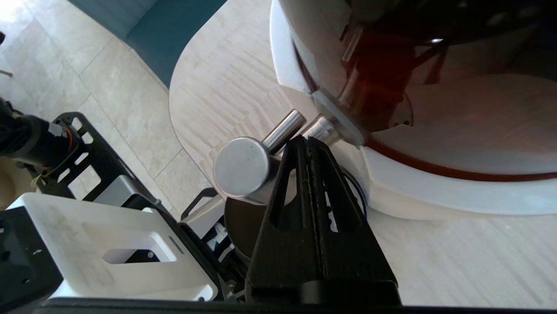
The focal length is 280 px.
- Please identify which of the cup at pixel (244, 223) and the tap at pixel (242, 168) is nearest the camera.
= tap
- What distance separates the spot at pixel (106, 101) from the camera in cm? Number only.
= 164.5
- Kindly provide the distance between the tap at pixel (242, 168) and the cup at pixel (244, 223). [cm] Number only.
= 13.0
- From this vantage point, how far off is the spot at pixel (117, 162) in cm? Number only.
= 54.8
